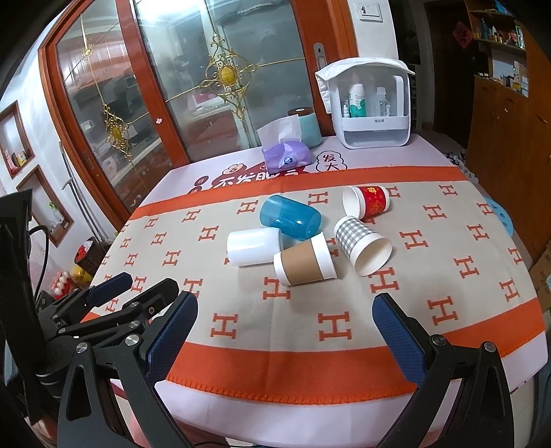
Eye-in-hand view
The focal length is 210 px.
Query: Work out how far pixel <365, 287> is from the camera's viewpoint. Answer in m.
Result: 0.318
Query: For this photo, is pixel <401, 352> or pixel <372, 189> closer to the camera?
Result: pixel <401, 352>
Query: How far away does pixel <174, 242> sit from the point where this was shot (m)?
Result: 0.504
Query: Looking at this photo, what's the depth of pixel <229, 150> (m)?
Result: 0.897
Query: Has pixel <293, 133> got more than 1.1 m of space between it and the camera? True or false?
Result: False.
